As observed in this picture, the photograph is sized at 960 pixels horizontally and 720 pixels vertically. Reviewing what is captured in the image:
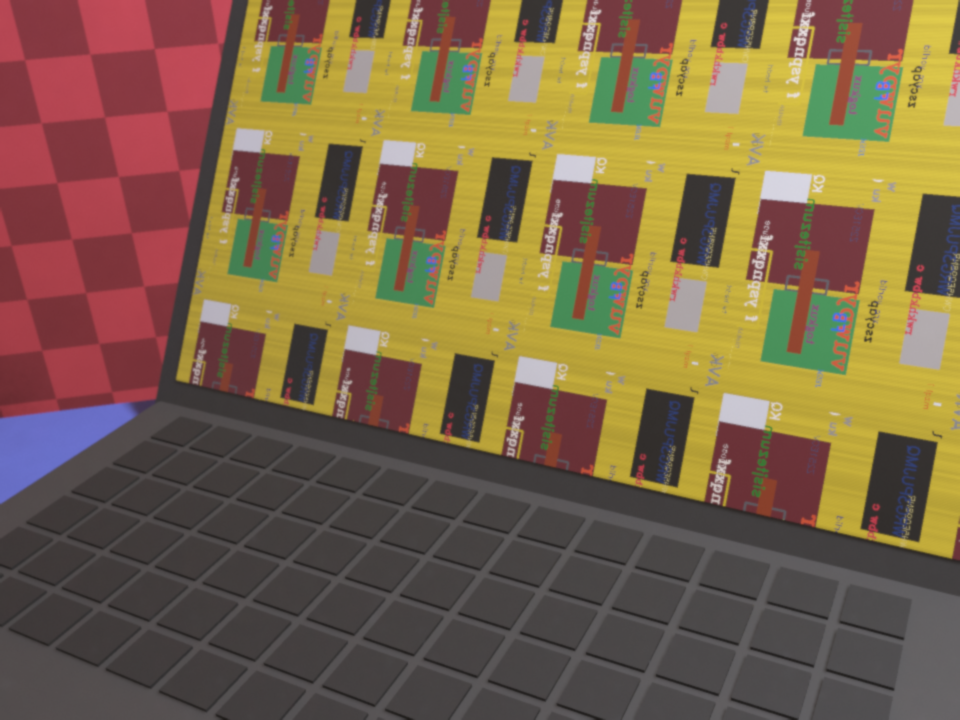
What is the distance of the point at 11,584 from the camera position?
0.297m

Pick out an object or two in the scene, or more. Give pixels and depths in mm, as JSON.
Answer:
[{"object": "laptop", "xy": [534, 381], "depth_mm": 327}]

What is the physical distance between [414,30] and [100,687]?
24.1cm

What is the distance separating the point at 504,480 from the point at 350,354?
76 millimetres

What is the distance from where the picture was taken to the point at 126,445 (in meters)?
0.367

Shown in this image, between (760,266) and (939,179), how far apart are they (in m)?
0.054

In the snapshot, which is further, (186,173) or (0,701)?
(186,173)

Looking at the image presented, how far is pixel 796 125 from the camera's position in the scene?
0.298 meters

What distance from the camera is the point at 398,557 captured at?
29.7cm

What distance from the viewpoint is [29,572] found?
0.988 feet

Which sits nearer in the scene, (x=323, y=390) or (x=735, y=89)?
(x=735, y=89)

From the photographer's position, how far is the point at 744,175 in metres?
0.304

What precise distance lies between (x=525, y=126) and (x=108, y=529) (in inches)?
7.54

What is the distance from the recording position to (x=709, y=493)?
300mm

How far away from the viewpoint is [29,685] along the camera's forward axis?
0.854 ft

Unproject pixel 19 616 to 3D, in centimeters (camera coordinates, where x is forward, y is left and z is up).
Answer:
(28.5, 13.3, -7.4)

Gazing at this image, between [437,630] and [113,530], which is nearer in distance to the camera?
[437,630]

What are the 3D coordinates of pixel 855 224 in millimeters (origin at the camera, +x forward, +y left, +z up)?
(289, -110, 40)
